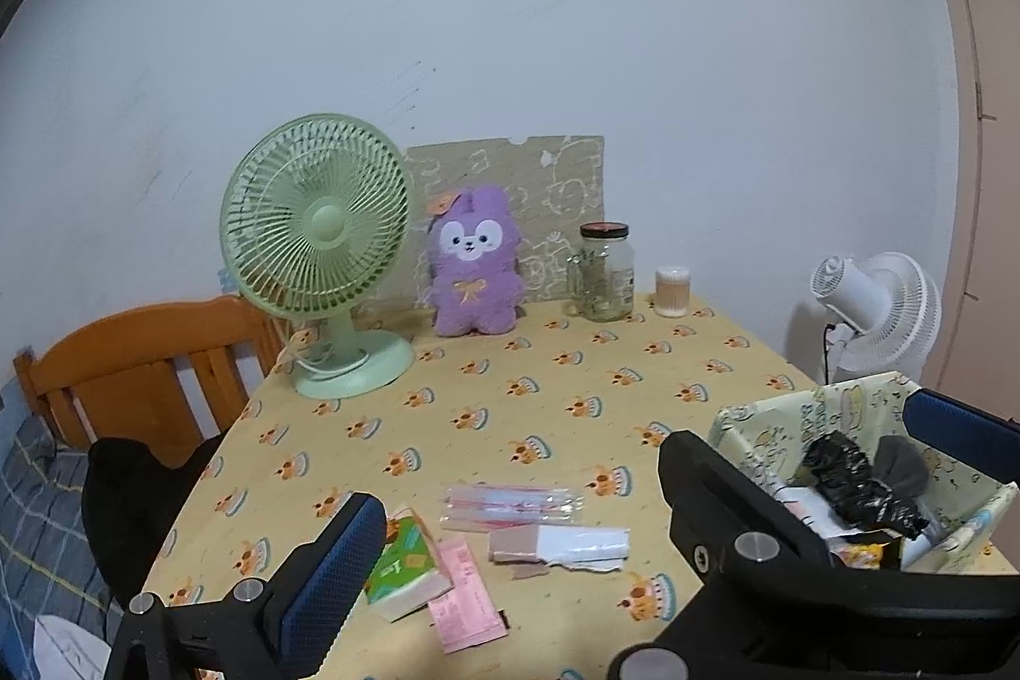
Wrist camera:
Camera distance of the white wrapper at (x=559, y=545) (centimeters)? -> about 27.7 centimeters
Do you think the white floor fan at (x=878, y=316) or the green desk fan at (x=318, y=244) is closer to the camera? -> the green desk fan
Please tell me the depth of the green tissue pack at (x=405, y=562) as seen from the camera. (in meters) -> about 0.245 meters
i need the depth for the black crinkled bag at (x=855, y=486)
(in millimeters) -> about 242 millimeters
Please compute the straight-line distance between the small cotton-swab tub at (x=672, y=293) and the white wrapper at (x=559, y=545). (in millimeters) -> about 488 millimeters
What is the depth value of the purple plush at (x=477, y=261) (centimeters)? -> about 60.3 centimeters
